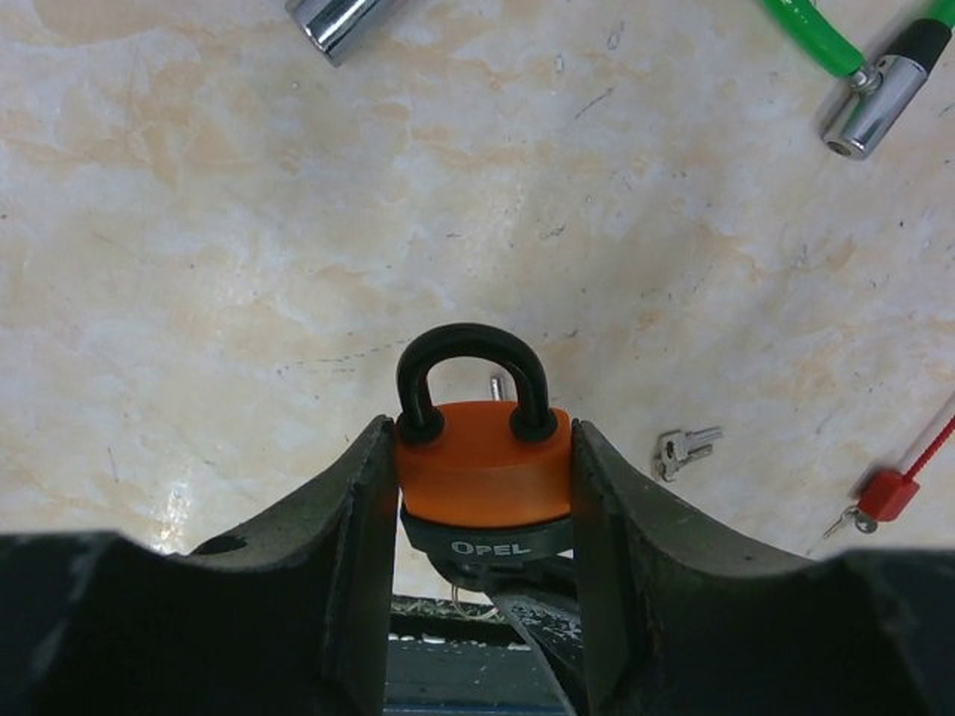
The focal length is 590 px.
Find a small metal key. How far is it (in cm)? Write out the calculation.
Pixel: (678, 448)
Edges: (653, 467), (712, 426)
Size in the image = sqrt((712 - 653)^2 + (467 - 426)^2) = 72 px
Actual size ≈ 4.3 cm
Distance = focal length * actual size / size in the image = 590 * 4.3 / 72 = 35.2 cm
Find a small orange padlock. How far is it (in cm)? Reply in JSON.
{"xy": [482, 466], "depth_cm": 13.2}
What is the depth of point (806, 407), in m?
0.358
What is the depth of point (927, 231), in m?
0.317
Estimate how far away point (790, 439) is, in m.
0.368
